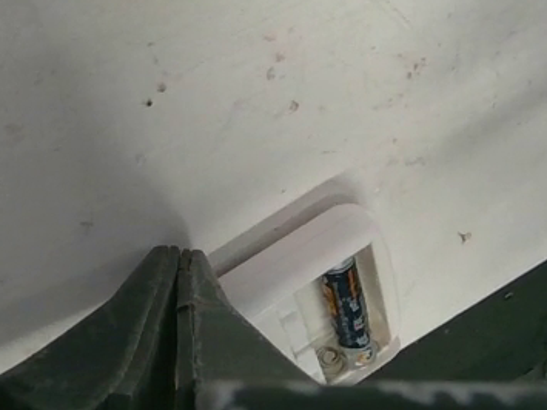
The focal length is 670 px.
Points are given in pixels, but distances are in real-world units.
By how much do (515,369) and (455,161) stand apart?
136mm

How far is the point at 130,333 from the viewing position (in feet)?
0.30

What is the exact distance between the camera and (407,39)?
0.15 m

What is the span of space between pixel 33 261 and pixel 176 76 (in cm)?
4.7

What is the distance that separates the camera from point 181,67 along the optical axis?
0.12 m

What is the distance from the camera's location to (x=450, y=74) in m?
0.17

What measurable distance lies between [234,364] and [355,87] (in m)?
0.09

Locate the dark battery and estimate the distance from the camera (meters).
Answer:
(347,304), 0.174 meters

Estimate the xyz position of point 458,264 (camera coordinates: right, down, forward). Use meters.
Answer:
(0.058, 0.019, 0.219)

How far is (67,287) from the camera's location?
13.9 cm

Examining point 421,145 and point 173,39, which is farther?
point 421,145

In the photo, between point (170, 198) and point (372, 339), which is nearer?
point (170, 198)

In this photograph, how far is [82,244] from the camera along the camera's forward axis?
0.444 ft

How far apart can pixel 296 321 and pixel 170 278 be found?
0.186 ft

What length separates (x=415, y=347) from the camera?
233 mm

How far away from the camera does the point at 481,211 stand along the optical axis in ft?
0.69

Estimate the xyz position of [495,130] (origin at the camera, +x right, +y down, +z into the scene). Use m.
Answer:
(0.061, -0.021, 0.191)

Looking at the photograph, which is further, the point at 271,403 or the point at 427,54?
the point at 427,54
